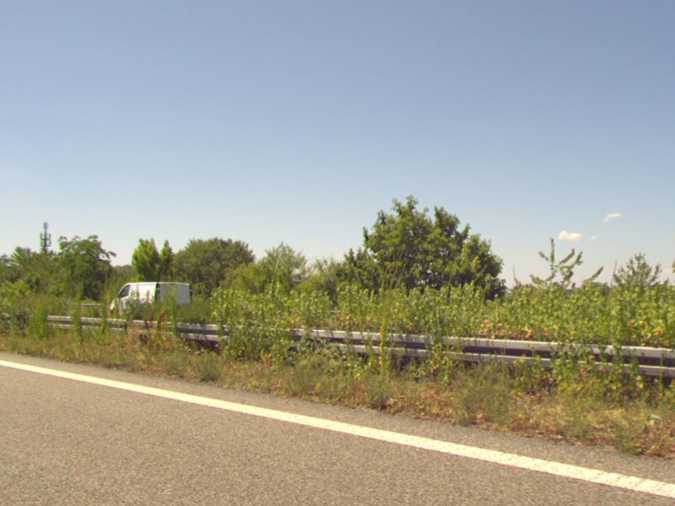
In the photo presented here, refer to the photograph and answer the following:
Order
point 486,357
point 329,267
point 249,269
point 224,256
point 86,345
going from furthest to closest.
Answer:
1. point 224,256
2. point 249,269
3. point 329,267
4. point 86,345
5. point 486,357

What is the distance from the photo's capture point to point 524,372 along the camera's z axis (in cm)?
905

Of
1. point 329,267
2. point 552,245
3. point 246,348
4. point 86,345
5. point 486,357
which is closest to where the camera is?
point 486,357

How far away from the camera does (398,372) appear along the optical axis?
9976 mm

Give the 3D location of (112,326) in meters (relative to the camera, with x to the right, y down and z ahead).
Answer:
(-4.69, 1.53, 15.44)

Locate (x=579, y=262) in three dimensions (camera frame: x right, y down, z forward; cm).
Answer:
(1286, 51, 3611)

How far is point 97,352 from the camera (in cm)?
1552

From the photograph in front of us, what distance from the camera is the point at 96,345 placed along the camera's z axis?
15976 mm

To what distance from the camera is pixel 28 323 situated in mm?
19985

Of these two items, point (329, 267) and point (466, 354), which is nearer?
point (466, 354)

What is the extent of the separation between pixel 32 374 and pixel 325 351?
514 cm

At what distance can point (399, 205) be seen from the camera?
4404 centimetres

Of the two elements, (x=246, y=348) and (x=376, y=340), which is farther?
(x=246, y=348)

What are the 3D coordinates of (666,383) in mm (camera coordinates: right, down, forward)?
(3606, 1398, 7324)

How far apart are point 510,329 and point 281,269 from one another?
142 feet

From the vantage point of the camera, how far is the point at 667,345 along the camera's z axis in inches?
281

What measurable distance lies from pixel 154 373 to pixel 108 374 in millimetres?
803

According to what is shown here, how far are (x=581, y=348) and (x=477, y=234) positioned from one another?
38.2 metres

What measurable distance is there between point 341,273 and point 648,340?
40368 millimetres

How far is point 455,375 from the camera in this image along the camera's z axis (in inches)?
369

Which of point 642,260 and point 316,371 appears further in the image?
point 642,260

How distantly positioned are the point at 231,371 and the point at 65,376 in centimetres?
276

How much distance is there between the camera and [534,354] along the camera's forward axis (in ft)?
27.2
